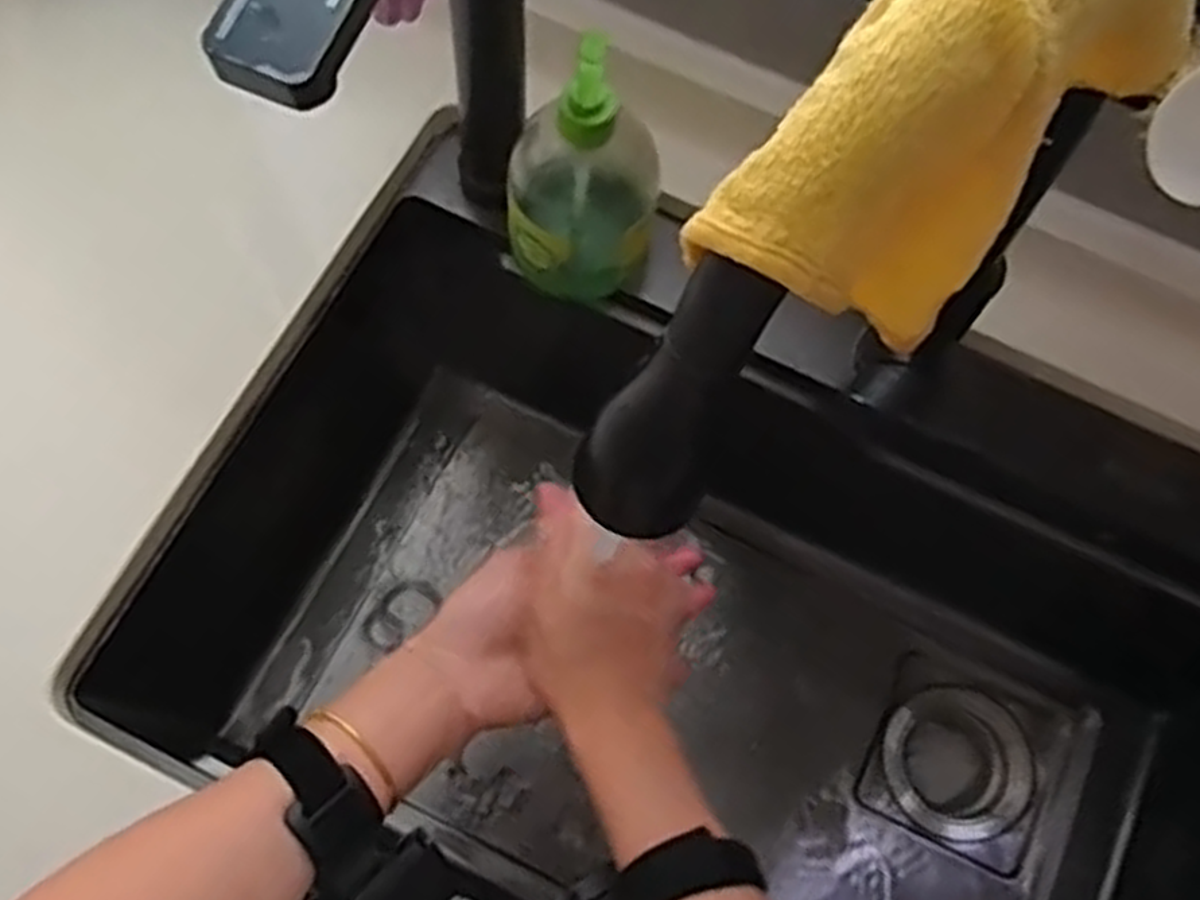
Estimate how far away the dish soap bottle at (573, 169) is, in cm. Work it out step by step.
Endpoints: (585, 34), (585, 303)
True size ≈ 14.7 cm
Size in the image = 303 - 34 = 269 px
Focal length ≈ 1060 px
Depth = focal length × true size / size in the image = 1060 × 14.7 / 269 = 57.9 cm
